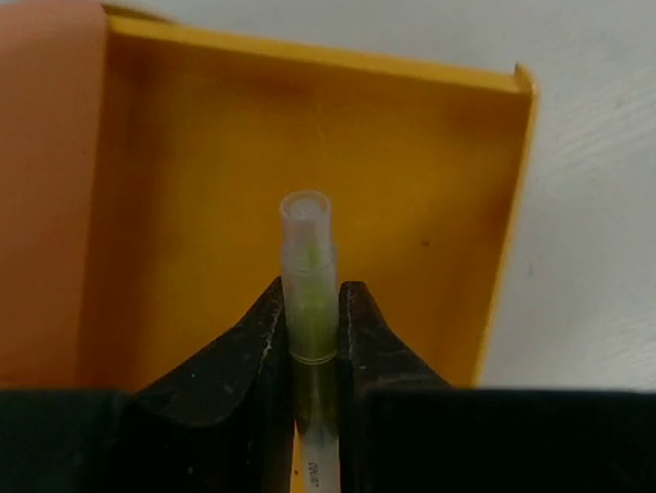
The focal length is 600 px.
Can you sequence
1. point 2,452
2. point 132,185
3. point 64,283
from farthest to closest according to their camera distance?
point 132,185
point 64,283
point 2,452

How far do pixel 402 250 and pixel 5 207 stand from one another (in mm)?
132

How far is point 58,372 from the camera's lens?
16.9 cm

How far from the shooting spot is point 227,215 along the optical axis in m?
0.241

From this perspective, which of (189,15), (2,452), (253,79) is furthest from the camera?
(189,15)

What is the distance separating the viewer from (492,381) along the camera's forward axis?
1.026 ft

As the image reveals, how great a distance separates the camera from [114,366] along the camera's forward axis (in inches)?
9.79

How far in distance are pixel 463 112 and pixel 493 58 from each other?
120 millimetres

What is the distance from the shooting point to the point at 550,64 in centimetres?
28.8

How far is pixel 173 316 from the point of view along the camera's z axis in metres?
0.251

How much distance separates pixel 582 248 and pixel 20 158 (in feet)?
0.821

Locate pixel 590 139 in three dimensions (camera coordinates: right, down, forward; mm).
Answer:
(129, -52, 285)

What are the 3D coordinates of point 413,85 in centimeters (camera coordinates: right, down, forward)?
(2.3, -4.4, 16.0)

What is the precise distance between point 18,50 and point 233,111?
0.102 metres

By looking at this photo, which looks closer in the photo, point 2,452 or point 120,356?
point 2,452

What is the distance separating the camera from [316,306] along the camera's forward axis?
12.3 centimetres

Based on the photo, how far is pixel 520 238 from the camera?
0.985ft

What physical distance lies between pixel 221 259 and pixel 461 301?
97 mm

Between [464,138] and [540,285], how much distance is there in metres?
0.122

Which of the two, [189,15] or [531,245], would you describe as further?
[189,15]

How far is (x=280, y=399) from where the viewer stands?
10.2cm

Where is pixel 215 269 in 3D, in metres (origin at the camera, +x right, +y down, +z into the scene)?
(-0.046, 0.009, 0.245)
